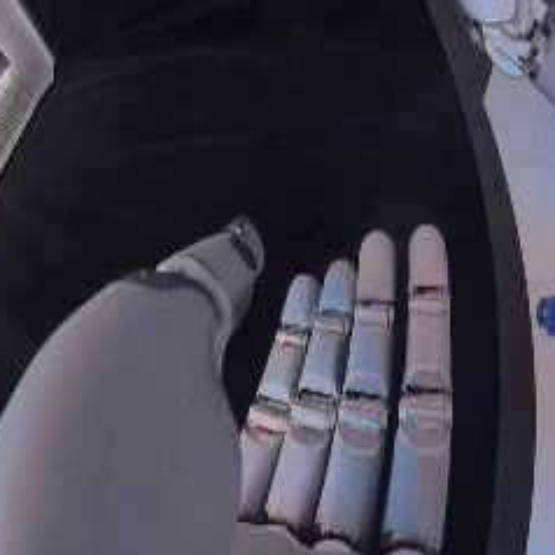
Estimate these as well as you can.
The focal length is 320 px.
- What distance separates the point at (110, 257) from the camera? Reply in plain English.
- The point at (110, 257) sits 52.2 centimetres from the camera.
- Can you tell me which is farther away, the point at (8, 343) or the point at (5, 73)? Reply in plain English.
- Of the point at (8, 343) and the point at (5, 73), the camera is farther from the point at (5, 73).
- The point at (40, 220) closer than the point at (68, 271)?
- Nope
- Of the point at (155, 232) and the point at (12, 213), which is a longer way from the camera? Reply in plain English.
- Looking at the point at (155, 232) and the point at (12, 213), the one further back is the point at (12, 213).
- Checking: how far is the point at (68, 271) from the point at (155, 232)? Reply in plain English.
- The distance from the point at (68, 271) to the point at (155, 232) is 19.2 centimetres.
